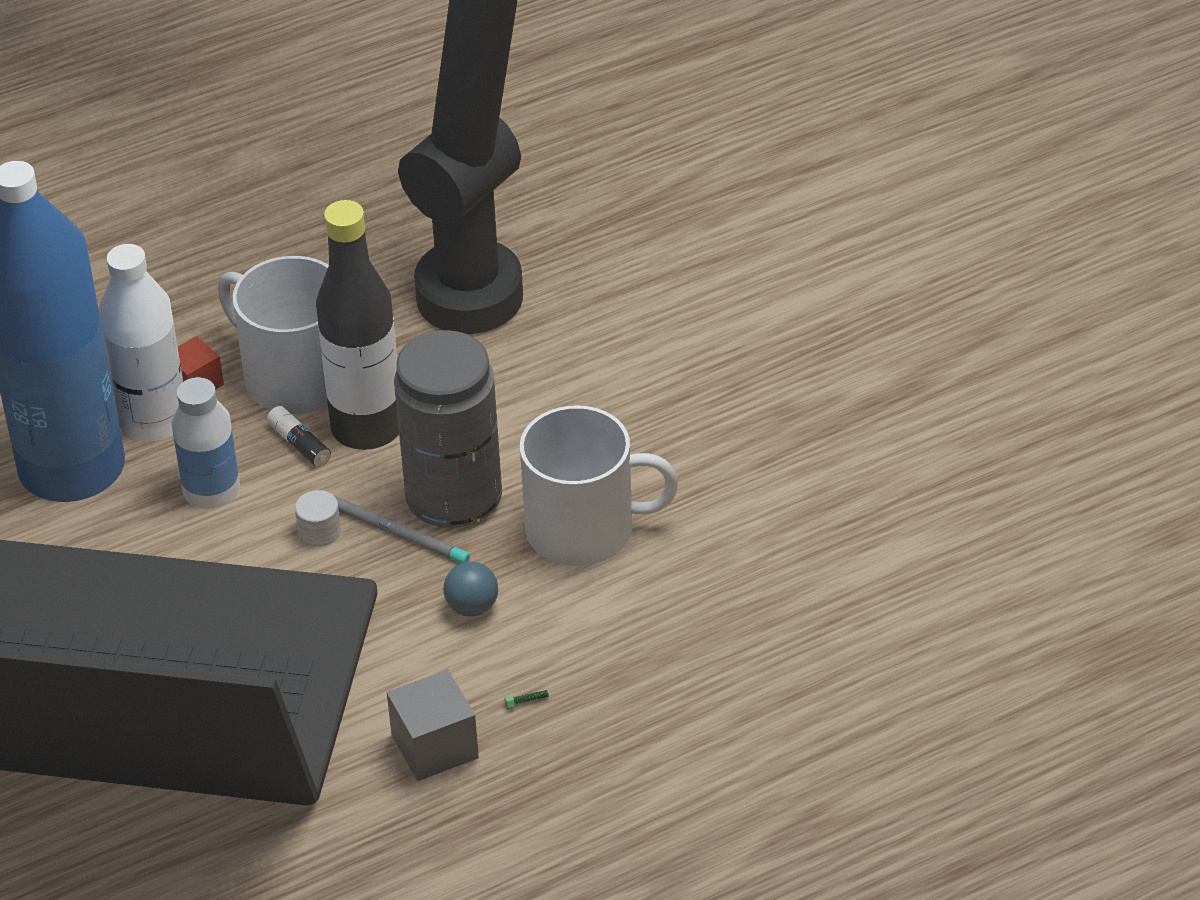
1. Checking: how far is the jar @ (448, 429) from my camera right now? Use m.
It's 2.65 m away.
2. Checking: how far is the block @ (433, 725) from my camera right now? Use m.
It's 2.53 m away.
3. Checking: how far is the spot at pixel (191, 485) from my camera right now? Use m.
It's 2.75 m away.
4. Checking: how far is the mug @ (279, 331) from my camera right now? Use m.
It's 2.77 m away.
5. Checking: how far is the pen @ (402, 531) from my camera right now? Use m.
It's 2.73 m away.
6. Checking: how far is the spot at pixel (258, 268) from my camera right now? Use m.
It's 2.83 m away.
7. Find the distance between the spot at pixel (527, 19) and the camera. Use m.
Its depth is about 3.19 m.
